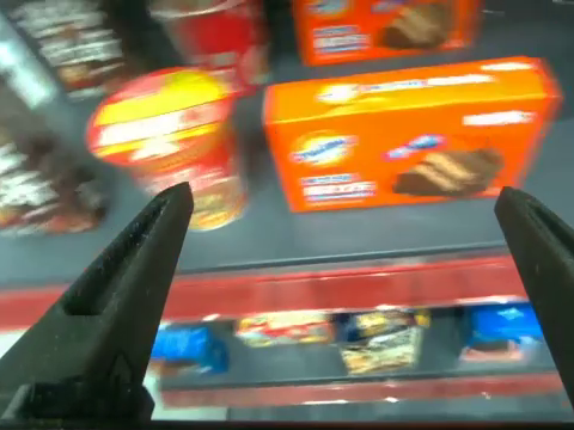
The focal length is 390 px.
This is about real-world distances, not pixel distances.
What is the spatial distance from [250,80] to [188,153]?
0.192m

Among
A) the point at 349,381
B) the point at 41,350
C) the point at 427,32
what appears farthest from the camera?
the point at 349,381

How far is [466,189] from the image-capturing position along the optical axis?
297 millimetres

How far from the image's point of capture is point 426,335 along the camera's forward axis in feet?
2.123

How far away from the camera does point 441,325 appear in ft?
2.119

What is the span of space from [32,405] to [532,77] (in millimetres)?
280

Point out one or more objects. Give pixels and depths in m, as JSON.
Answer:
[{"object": "orange box", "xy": [410, 131], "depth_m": 0.252}]

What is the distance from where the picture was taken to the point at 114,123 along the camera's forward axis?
27.3 centimetres

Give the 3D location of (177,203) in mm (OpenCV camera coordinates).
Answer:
(-30, -3, 112)

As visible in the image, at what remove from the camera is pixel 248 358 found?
2.201 ft

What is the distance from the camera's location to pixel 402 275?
29.2cm

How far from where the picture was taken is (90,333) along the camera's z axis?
0.075 metres

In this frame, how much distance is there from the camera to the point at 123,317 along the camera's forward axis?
82 millimetres

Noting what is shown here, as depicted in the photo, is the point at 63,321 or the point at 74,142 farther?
the point at 74,142

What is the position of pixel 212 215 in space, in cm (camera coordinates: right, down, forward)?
(-5.9, 0.0, 32.2)

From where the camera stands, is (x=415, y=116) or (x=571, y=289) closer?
(x=571, y=289)

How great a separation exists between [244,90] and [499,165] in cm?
26.6

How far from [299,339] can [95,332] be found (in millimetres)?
611
